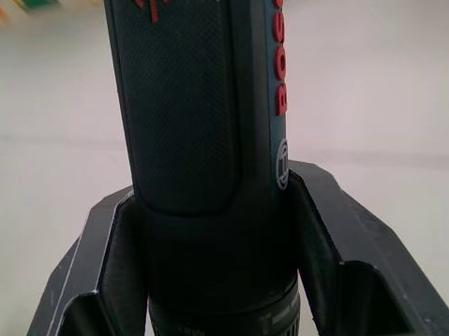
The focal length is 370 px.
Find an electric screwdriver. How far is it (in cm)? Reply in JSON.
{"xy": [196, 22], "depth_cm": 6.0}
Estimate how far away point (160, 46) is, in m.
0.06
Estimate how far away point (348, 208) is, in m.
0.07
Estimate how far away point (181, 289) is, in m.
0.08
